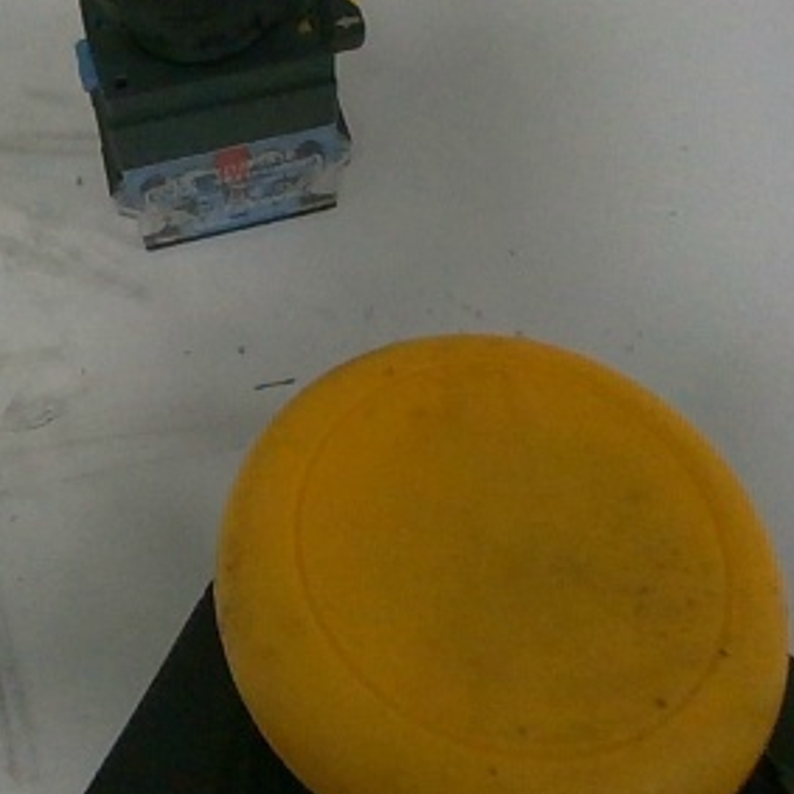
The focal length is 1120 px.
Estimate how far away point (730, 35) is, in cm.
19.6
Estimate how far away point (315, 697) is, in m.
0.07
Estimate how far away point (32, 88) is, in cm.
19.4
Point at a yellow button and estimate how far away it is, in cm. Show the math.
Location: (503, 599)
Edge pixels: (220, 608), (784, 608)
Apparent span = 784 - 220 = 564 px
Real span ≈ 3.5 cm
Distance from the camera = focal length * real span / apparent span = 1120 * 3.5 / 564 = 7.0 cm
